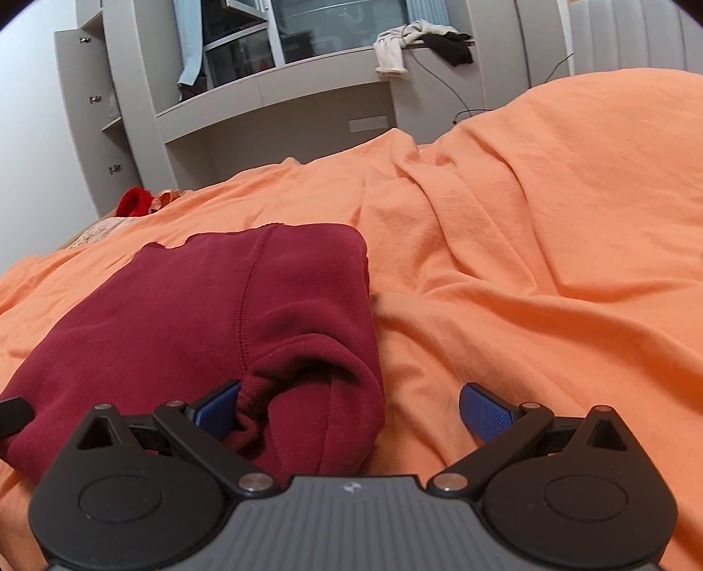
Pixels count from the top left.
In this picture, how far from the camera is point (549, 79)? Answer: 1251 millimetres
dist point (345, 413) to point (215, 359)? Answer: 87 millimetres
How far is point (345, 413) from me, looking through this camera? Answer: 131 millimetres
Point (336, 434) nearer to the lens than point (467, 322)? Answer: yes
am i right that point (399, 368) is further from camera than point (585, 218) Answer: no
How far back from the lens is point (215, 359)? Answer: 174 millimetres
